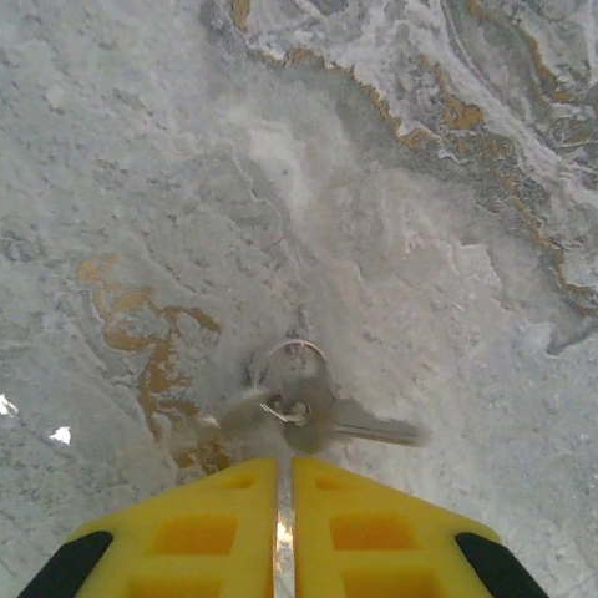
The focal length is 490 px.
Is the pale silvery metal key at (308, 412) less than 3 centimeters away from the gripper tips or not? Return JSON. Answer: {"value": true}
